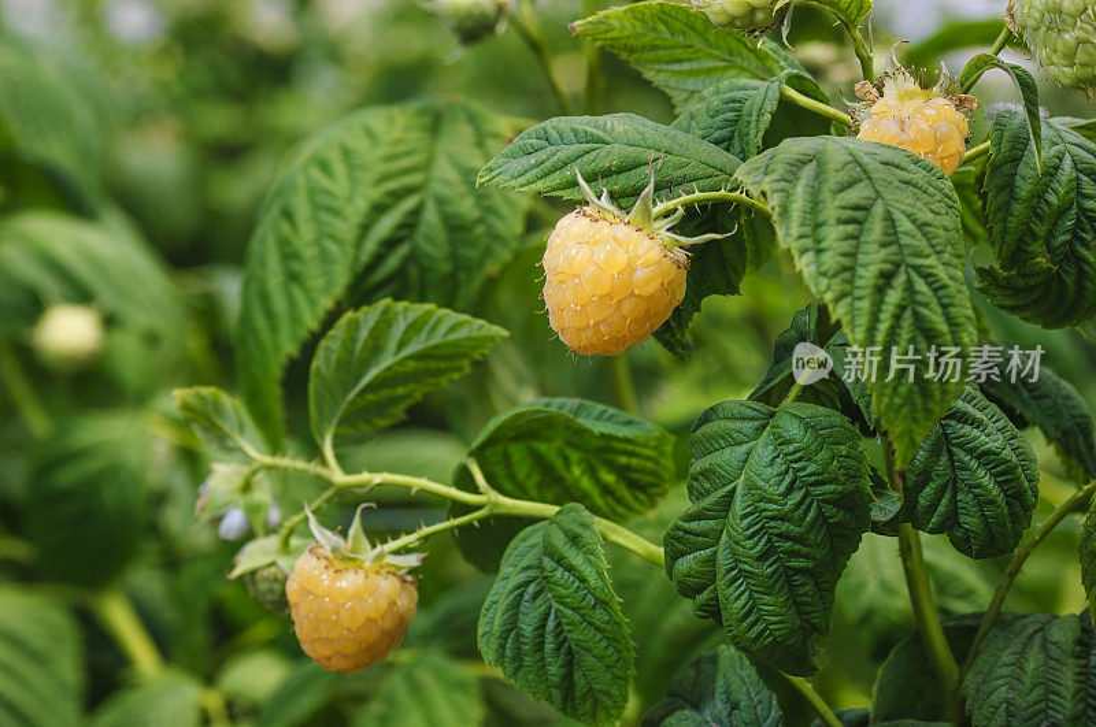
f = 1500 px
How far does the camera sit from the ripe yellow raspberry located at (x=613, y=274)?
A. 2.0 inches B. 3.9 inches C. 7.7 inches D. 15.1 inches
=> C
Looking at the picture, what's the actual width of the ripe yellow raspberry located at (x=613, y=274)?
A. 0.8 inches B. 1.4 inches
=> A
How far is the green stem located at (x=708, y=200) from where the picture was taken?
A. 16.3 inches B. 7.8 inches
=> B
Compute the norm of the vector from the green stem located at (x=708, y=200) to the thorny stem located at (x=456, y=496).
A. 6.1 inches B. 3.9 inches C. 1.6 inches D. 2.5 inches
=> D
